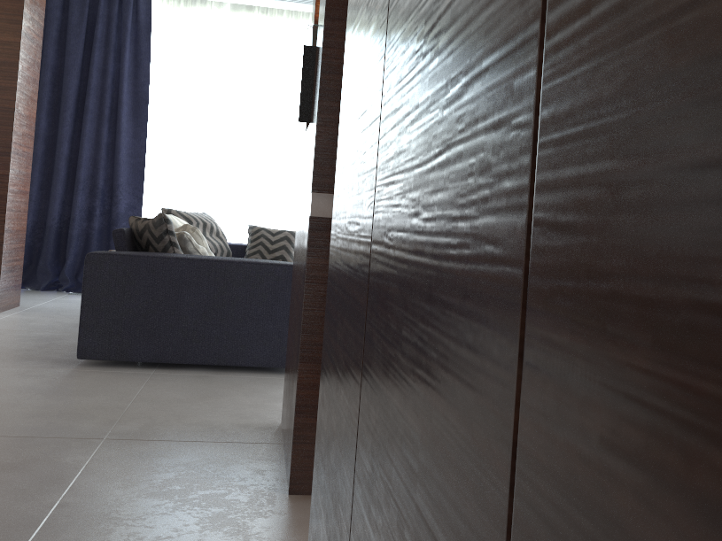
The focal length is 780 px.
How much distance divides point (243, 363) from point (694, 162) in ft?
11.3

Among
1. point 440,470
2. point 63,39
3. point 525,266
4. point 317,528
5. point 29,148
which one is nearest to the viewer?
point 525,266

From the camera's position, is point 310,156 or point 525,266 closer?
point 525,266

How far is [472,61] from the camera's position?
0.46 m

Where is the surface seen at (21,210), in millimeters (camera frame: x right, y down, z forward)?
(-2251, -405, 5289)

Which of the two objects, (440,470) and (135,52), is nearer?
(440,470)

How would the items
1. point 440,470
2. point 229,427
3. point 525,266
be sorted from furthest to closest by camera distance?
point 229,427
point 440,470
point 525,266

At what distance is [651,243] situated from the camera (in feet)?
0.77

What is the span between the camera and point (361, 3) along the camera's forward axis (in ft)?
3.64

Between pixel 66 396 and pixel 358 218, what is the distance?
2.28m

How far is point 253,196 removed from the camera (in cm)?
688

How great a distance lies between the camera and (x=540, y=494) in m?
0.32

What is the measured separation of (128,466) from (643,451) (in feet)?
6.92

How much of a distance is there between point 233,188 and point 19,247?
1940mm

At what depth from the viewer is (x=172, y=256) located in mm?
3520

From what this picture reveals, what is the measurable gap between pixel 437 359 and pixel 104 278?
3.19m

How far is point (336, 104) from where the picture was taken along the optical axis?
197 cm

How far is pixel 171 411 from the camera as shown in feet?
9.19

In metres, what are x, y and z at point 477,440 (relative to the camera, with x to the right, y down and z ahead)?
(0.06, 0.09, 0.41)

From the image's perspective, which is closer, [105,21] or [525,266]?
[525,266]

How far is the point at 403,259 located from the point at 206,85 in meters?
6.42

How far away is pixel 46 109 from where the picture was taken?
6497 millimetres

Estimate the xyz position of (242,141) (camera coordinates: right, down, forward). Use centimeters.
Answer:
(-102, -112, 675)
